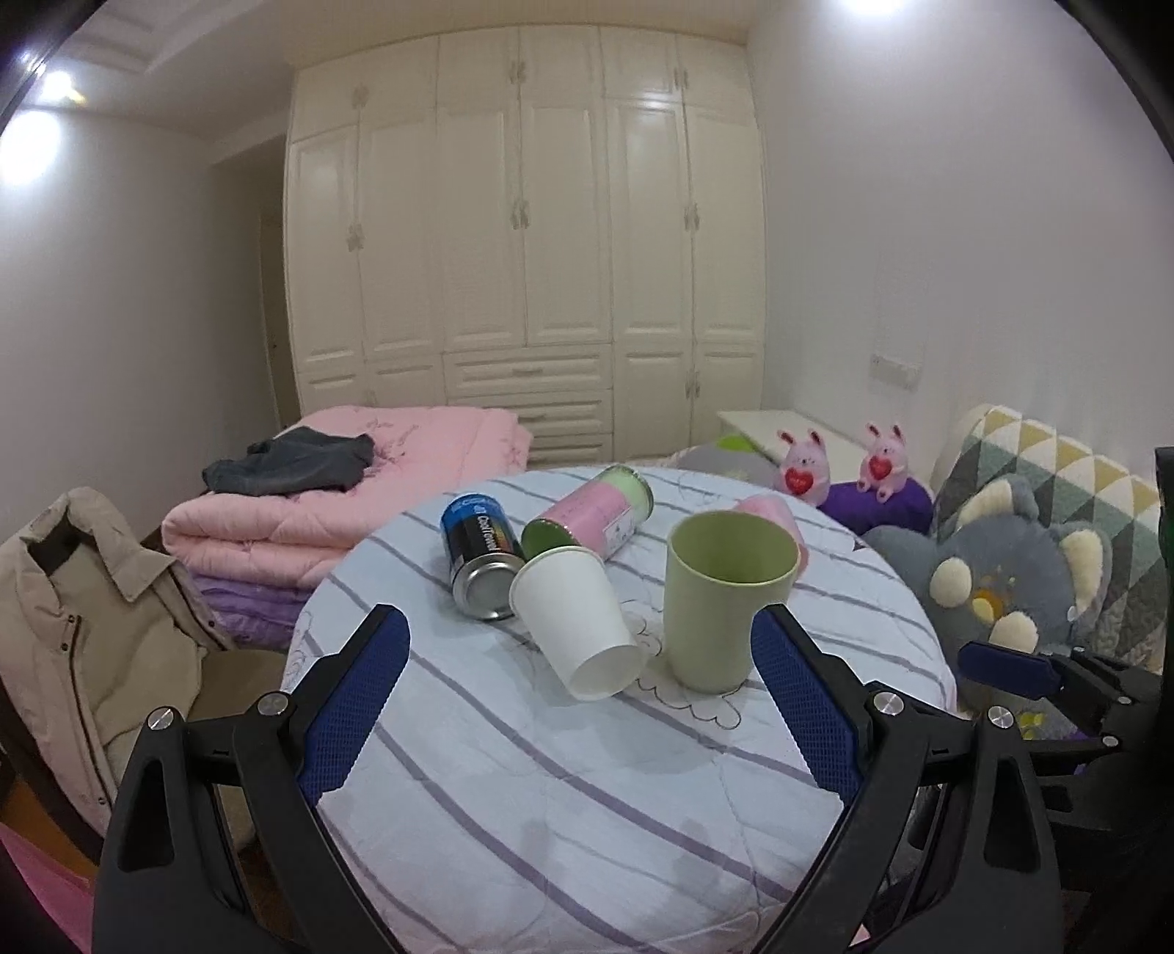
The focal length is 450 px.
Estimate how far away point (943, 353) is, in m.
0.937
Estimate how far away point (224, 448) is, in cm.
241.1
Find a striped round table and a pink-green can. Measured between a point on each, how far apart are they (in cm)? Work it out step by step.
Striped round table: pixel (587, 770), depth ≈ 21.1 cm
Pink-green can: pixel (591, 517), depth ≈ 37.5 cm
Gap across the image ≈ 12.8 cm
Depth gap = 37.5 − 21.1 = 16.4 cm
Distance = √(gap across the image² + depth gap²) = √(12.8² + 16.4²) = 20.8 cm
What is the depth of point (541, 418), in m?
2.130
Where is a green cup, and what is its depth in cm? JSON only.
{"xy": [723, 599], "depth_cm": 21.7}
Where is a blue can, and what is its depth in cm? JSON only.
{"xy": [481, 551], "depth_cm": 32.4}
